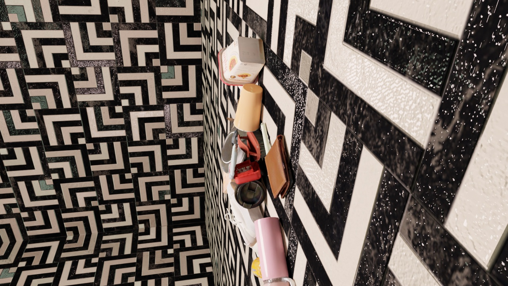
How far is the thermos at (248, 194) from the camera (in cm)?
110.6
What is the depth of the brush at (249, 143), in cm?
104.8
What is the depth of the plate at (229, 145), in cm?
124.6
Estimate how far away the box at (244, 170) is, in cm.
106.5
